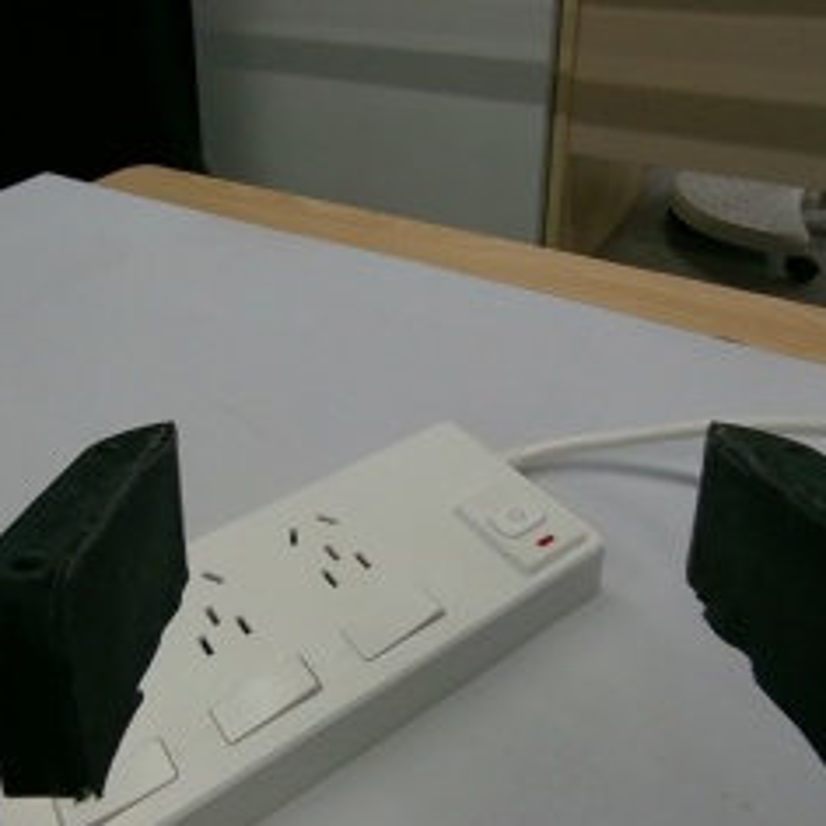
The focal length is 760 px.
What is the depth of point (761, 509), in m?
0.09
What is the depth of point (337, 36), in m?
1.48
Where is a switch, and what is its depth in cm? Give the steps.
Pixel: (285, 684)
Opposite edges: (218, 726), (311, 670)
Size in the image = √((311 − 218)² + (726 − 670)²) = 109 px
Real size ≈ 2.9 cm
Distance = focal length × real size ÷ size in the image = 760 × 2.9 ÷ 109 = 20.2 cm
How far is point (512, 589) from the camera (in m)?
0.23
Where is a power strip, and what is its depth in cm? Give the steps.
Pixel: (379, 586)
Opposite edges: (226, 529), (370, 745)
Size in the image = √((370 − 226)² + (745 − 529)²) = 260 px
Real size ≈ 8.6 cm
Distance = focal length × real size ÷ size in the image = 760 × 8.6 ÷ 260 = 25.1 cm
